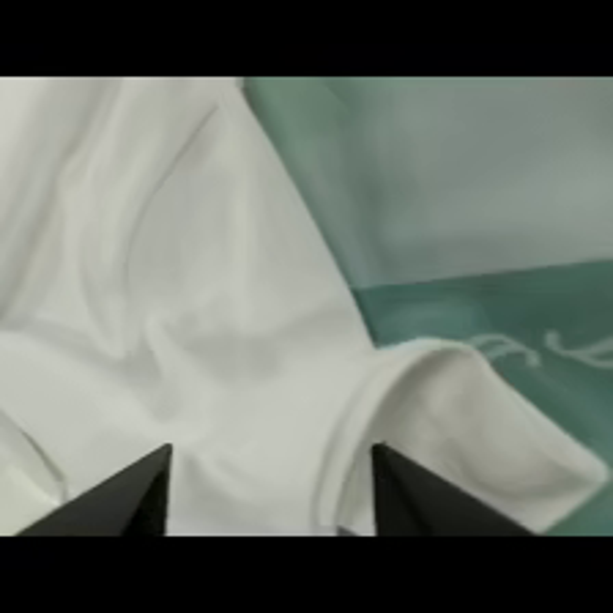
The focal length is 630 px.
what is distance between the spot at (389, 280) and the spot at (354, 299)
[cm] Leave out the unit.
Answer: 1.4
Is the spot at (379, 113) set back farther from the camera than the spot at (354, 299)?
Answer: nope
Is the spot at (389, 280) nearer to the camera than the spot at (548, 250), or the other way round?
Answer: spot at (548, 250)
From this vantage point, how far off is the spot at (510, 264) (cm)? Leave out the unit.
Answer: 14.9
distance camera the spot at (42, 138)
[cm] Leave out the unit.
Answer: 24.4
